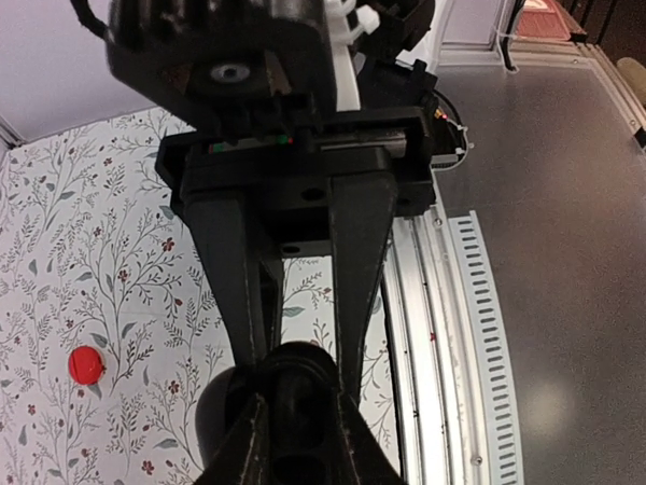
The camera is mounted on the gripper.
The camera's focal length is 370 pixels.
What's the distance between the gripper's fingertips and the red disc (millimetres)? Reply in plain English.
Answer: The fingertips are 398 millimeters from the red disc.
